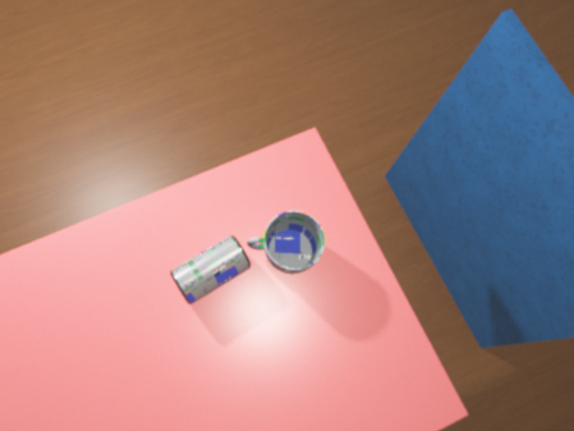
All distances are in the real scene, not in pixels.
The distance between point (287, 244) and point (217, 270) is 14.3 cm.
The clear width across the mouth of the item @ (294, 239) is 9.4 cm.
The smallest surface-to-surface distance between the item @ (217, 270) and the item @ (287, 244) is 1.1 cm.
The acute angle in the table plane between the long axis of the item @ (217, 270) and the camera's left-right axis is 33 deg.
